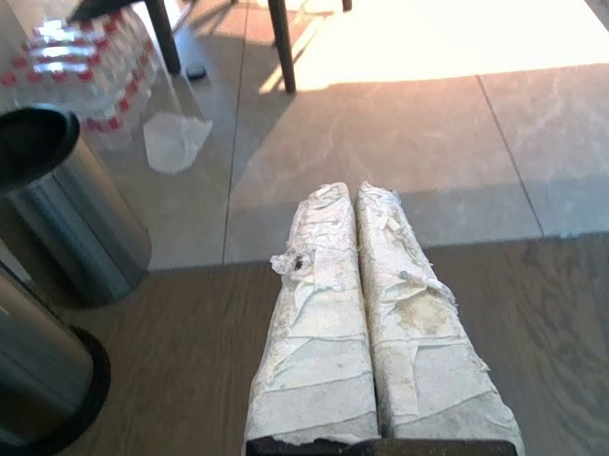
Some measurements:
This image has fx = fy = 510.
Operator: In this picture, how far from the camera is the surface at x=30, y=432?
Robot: 0.740 m.
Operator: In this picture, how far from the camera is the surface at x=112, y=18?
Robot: 1.225 m.
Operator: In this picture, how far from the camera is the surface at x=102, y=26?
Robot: 1.209 m.
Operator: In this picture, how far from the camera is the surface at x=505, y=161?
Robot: 1.060 m.
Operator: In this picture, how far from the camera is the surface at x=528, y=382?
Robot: 0.765 m.
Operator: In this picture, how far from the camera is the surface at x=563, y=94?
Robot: 1.177 m.
